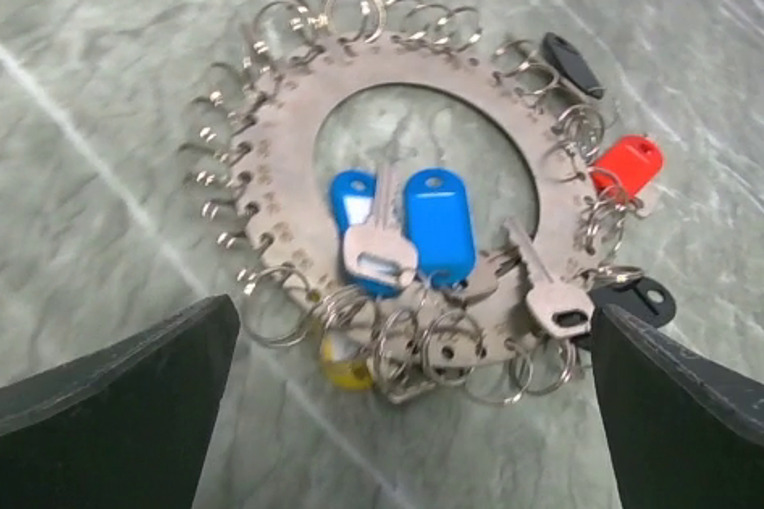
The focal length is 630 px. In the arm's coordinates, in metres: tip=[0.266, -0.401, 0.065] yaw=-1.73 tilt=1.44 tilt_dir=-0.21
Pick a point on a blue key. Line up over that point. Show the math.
Blue key: pixel (440, 228)
Where the gripper would land: (355, 380)
Offset right in the image ≈ 0.023 m
Offset up in the image ≈ 0.053 m
Image right, in the arm's axes = (cos(yaw), sin(yaw)) = (cos(-1.73), sin(-1.73)) = (-0.159, -0.987)
Image up, in the arm's axes = (-sin(yaw), cos(yaw)) = (0.987, -0.159)
Move = offset right · image right + offset up · image up = 0.023 · (-0.159, -0.987) + 0.053 · (0.987, -0.159) = (0.049, -0.031) m
Goal = tip + move = (0.266, -0.401) + (0.049, -0.031) = (0.315, -0.432) m
Distance to move = √(0.049² + (-0.031)²) = 0.058 m
Lined up already (within 0.02 m)? 0.058 ≥ 0.02, so no
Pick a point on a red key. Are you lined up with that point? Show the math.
Red key: pixel (633, 157)
Where the gripper would land: (355, 380)
Offset right in the image ≈ 0.115 m
Offset up in the image ≈ 0.116 m
Image right, in the arm's axes = (cos(yaw), sin(yaw)) = (cos(-1.73), sin(-1.73)) = (-0.159, -0.987)
Image up, in the arm's axes = (-sin(yaw), cos(yaw)) = (0.987, -0.159)
Move = offset right · image right + offset up · image up = 0.115 · (-0.159, -0.987) + 0.116 · (0.987, -0.159) = (0.096, -0.132) m
Goal = tip + move = (0.266, -0.401) + (0.096, -0.132) = (0.362, -0.533) m
Distance to move = √(0.096² + (-0.132)²) = 0.163 m
Lined up (within 0.02 m)? 0.163 ≥ 0.02, so no
